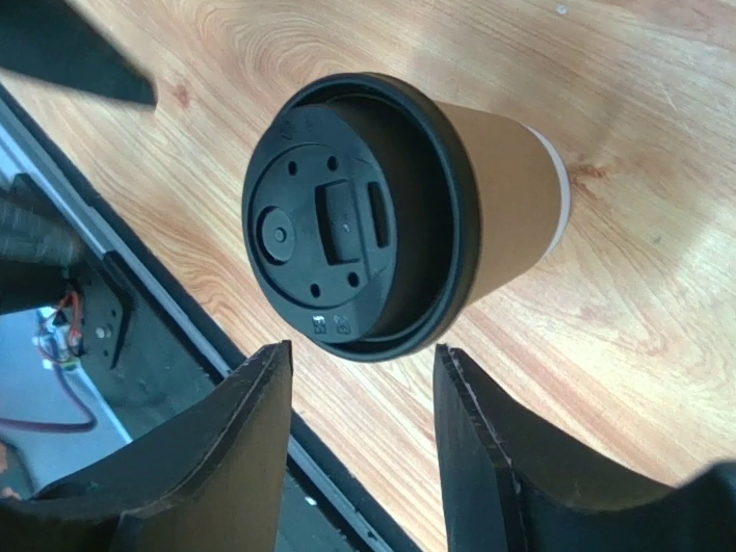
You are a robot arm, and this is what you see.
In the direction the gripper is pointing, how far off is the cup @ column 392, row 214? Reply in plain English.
Looking down the gripper's axis, the fingertips are behind the cup @ column 392, row 214 by 1.7 inches.

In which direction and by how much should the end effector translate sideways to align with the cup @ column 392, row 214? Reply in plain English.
Lining my fingers up with the cup @ column 392, row 214 takes a sideways move of 0.3 inches right.

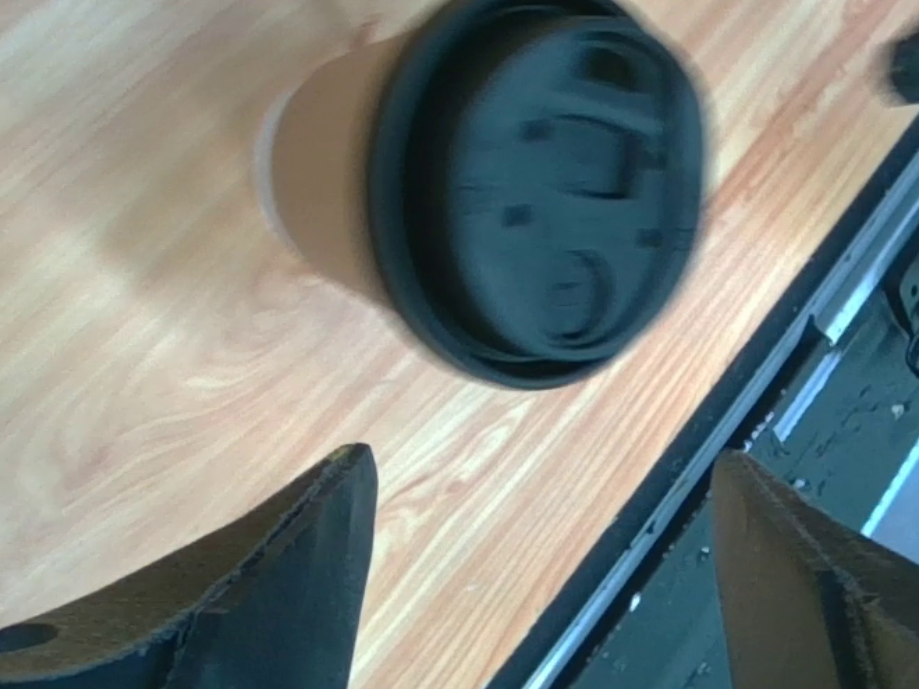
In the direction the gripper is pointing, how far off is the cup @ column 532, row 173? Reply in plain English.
Looking down the gripper's axis, the fingertips are behind the cup @ column 532, row 173 by 2.4 inches.

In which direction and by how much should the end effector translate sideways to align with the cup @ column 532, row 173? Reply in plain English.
Lining my fingers up with the cup @ column 532, row 173 takes a sideways move of 0.1 inches left.

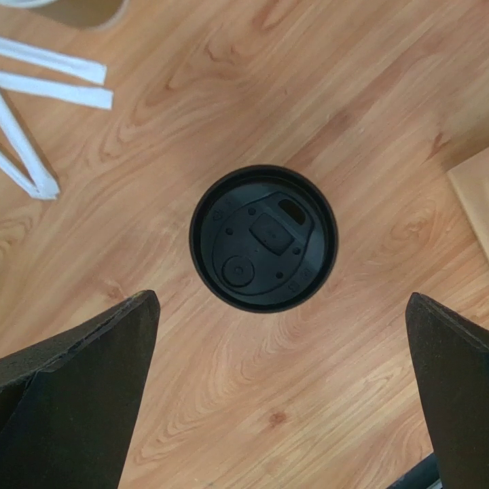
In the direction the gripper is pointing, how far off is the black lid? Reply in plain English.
Looking down the gripper's axis, the fingertips are behind the black lid by 3.5 inches.

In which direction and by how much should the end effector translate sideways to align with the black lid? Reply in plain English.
Lining my fingers up with the black lid takes a sideways move of 0.4 inches left.

